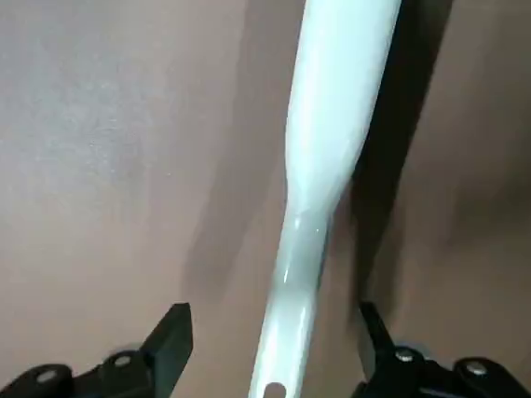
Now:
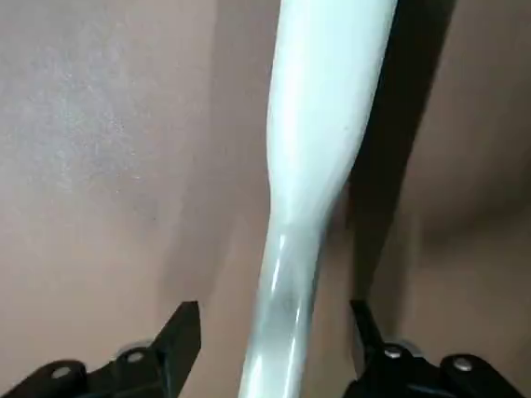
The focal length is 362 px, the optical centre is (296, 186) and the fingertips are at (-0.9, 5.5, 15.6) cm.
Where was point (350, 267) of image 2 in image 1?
[352, 264]
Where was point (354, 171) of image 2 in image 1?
[359, 164]
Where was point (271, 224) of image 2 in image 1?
[288, 213]
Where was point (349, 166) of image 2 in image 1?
[355, 159]
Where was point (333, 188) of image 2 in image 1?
[342, 178]
